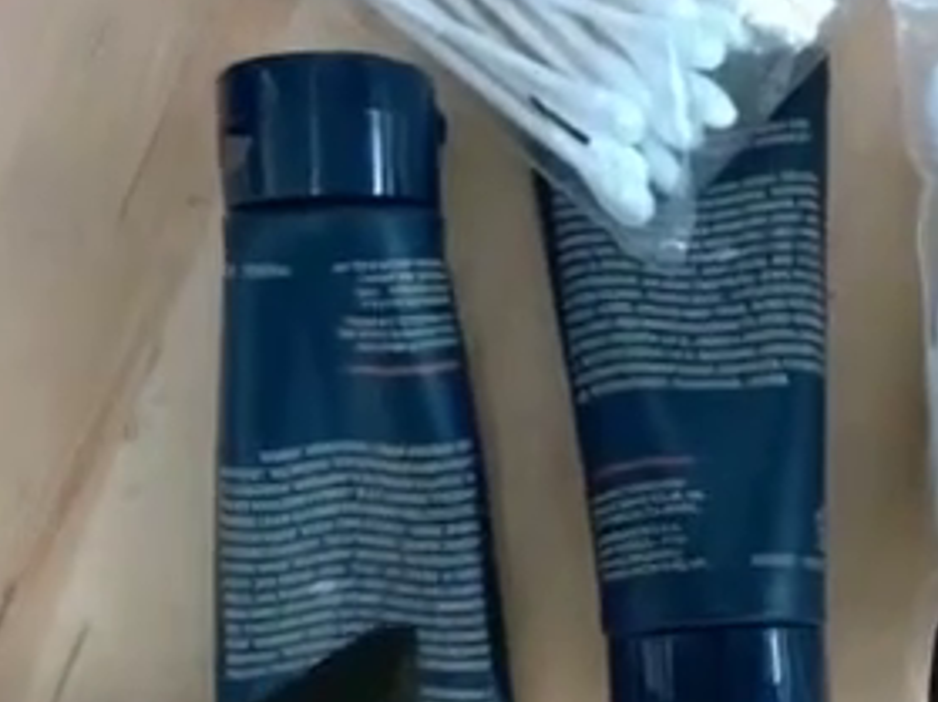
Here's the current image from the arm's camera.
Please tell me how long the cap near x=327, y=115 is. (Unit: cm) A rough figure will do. 3 centimeters.
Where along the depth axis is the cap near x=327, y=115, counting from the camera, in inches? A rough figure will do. 5 inches.
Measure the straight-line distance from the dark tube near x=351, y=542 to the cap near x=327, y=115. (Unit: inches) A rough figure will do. 2 inches.
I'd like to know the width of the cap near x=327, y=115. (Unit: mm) 18 millimeters.
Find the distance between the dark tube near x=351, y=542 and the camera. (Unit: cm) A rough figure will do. 15 centimeters.
